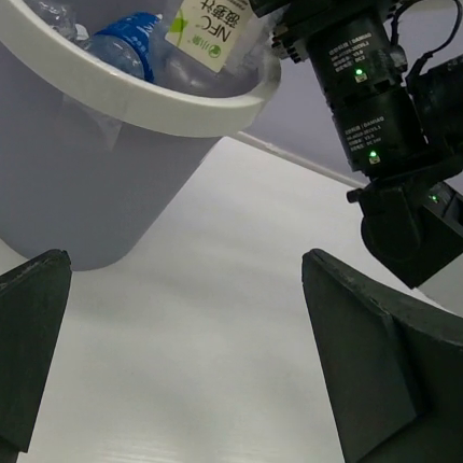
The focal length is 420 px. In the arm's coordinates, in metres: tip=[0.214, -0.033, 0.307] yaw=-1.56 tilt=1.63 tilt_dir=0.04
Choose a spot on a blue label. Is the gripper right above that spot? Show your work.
Blue label: pixel (134, 29)
Where the gripper would land: (38, 452)
Offset right in the image ~ -0.031 m (measured parallel to the ground, though from here the point appears right of the landing spot)
Offset up in the image ~ 0.273 m
Image right, in the arm's axes = (cos(yaw), sin(yaw)) = (cos(-1.56), sin(-1.56)) = (0.011, -1.000)
Image up, in the arm's axes = (-sin(yaw), cos(yaw)) = (1.000, 0.011)
Move = offset right * image right + offset up * image up = -0.031 * (0.011, -1.000) + 0.273 * (1.000, 0.011) = (0.273, 0.034) m
Target = tip + move = (0.214, -0.033) + (0.273, 0.034) = (0.487, 0.001) m
Distance to move = sqrt(0.273**2 + 0.034**2) = 0.275 m
Lined up (within 0.02 m)? 0.275 >= 0.02, so no
